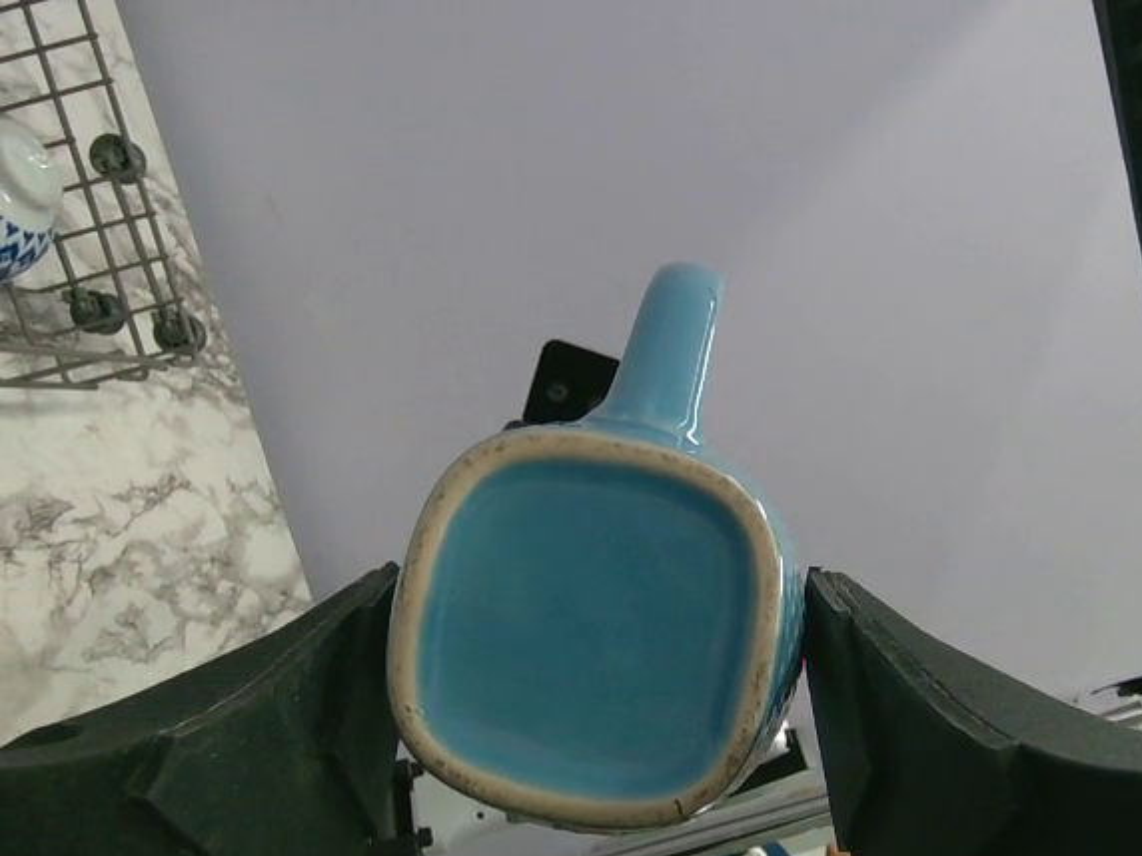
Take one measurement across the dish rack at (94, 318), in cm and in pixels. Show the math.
Actual size: about 22.9 cm
Edge pixels: (103, 52), (103, 382)
Size in the image = 382 - 52 = 330 px
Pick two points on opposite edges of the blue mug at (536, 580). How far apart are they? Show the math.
Actual size: about 5.9 cm
Edge pixels: (391, 621), (773, 516)
Size in the image = sqrt((773 - 391)^2 + (621 - 516)^2) = 396 px
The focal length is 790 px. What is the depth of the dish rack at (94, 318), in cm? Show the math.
Depth = focal length * actual size / size in the image = 790 * 22.9 / 330 = 54.8 cm
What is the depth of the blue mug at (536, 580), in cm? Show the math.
Depth = focal length * actual size / size in the image = 790 * 5.9 / 396 = 11.8 cm
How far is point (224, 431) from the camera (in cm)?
73.2
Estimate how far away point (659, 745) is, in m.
0.115
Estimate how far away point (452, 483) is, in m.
0.118
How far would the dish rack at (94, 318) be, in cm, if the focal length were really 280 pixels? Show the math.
Depth = focal length * actual size / size in the image = 280 * 22.9 / 330 = 19.4 cm
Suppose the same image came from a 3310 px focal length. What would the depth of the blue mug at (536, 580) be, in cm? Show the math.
Depth = focal length * actual size / size in the image = 3310 * 5.9 / 396 = 49.3 cm
